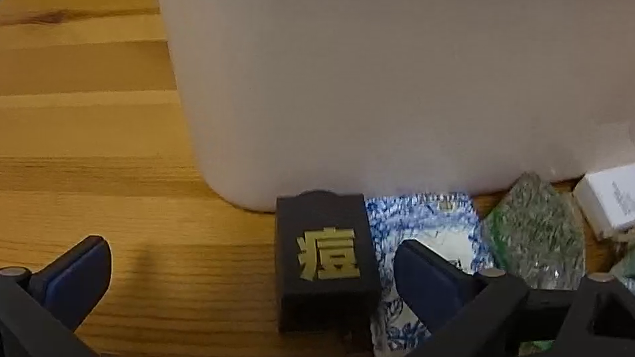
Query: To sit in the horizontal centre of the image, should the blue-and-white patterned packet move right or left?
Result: left
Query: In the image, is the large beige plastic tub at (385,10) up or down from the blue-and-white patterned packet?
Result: up
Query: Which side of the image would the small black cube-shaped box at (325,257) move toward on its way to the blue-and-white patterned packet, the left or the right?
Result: right
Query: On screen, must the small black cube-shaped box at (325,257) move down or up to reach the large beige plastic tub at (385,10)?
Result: up
